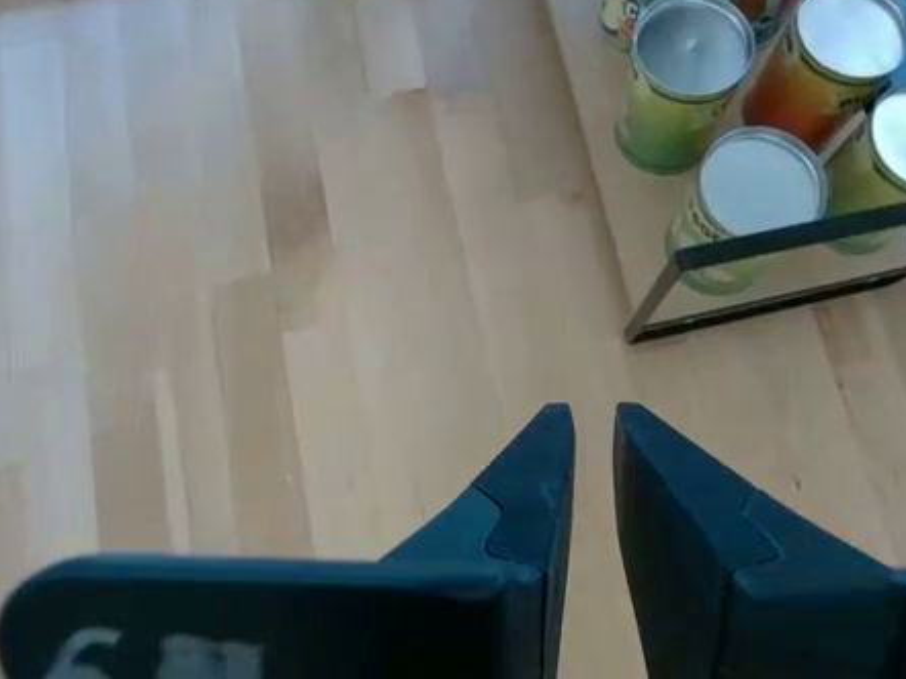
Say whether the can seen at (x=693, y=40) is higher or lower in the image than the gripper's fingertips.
Higher.
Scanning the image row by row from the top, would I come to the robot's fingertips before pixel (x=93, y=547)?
Yes.
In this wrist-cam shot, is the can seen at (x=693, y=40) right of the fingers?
Yes.
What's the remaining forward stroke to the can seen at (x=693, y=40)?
0.309 m.
